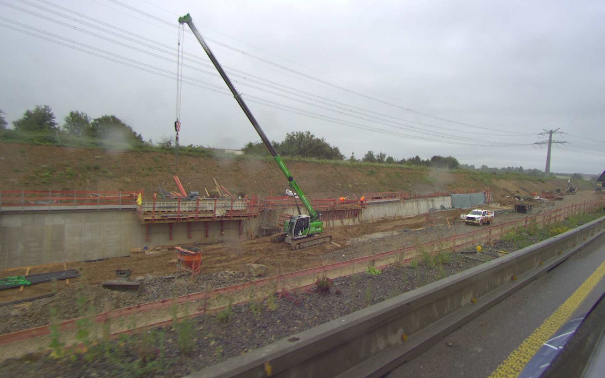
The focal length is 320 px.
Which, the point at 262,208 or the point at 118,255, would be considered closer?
the point at 118,255

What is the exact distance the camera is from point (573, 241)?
295 inches

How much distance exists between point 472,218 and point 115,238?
39514 millimetres

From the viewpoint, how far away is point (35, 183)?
91.0 feet

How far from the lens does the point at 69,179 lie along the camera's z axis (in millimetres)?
29712

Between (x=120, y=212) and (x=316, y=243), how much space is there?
1736cm

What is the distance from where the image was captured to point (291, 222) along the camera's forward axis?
28608 millimetres

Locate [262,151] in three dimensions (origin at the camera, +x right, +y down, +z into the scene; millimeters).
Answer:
(-6361, -5846, 51153)

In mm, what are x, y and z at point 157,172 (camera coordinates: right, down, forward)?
(-16292, -1779, 35608)

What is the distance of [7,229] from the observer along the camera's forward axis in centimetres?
2286

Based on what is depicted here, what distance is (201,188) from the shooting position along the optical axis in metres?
36.1

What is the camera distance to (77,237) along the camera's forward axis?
2550 centimetres

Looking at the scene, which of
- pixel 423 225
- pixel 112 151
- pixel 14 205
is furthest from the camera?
pixel 423 225

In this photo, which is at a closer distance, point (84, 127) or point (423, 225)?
point (423, 225)

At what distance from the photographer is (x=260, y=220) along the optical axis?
3615cm

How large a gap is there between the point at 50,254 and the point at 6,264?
2515 millimetres

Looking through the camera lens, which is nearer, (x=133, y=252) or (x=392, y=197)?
(x=133, y=252)

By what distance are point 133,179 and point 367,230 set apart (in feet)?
84.8

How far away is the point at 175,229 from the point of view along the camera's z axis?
3023 centimetres

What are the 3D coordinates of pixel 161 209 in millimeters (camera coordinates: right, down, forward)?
(-12963, 1787, 29197)

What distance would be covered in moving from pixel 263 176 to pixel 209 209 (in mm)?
13518

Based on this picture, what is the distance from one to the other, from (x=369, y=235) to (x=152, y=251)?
69.3 feet

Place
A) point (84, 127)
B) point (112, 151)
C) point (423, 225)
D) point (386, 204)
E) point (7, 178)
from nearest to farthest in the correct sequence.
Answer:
point (7, 178) < point (112, 151) < point (423, 225) < point (386, 204) < point (84, 127)
